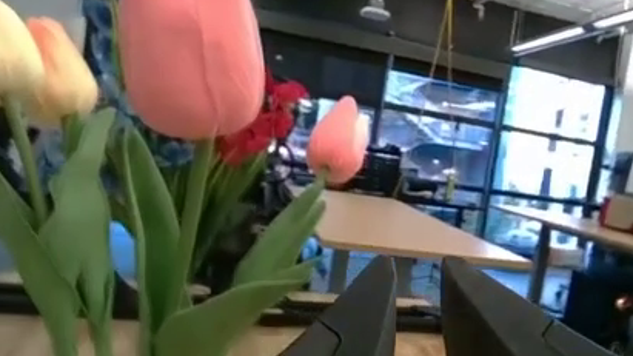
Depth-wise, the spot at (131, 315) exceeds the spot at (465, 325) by 66 cm.
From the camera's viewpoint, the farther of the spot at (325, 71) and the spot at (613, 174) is the spot at (325, 71).
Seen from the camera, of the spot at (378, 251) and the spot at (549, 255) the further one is the spot at (549, 255).
